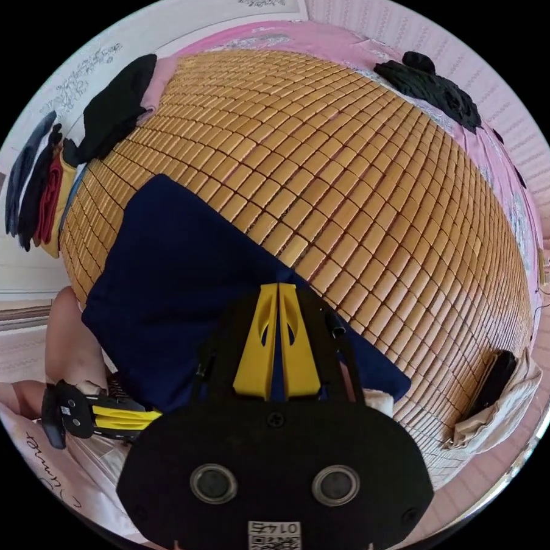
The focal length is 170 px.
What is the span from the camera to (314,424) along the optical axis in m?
0.039

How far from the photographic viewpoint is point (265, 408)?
0.044 meters

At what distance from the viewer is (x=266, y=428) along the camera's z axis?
38 mm

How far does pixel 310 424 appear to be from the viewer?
39mm

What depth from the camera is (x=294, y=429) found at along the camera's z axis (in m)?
0.038

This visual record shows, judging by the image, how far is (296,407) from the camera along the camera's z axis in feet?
0.145
